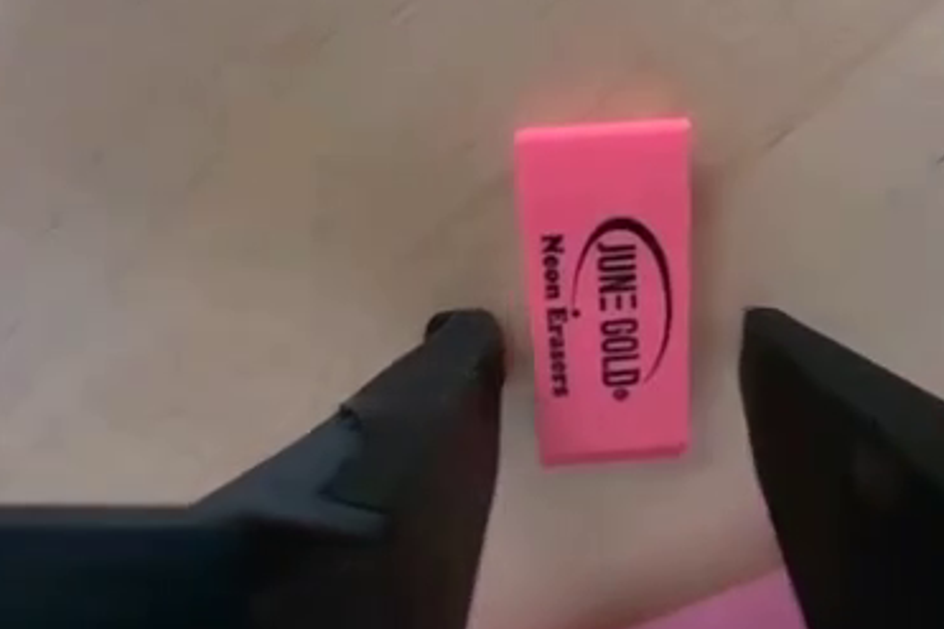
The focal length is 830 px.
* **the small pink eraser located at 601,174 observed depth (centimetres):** 10
